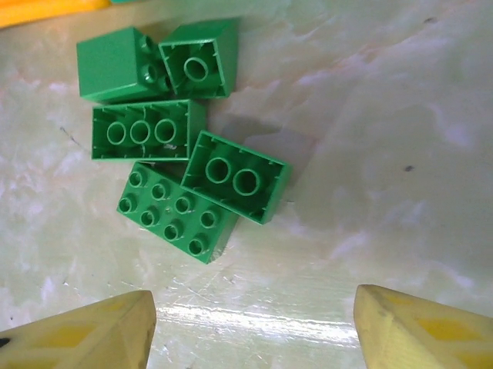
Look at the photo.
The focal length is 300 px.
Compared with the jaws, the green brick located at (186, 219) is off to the left.
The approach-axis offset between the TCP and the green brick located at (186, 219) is 6.7 cm.
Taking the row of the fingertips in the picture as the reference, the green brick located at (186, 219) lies above it.
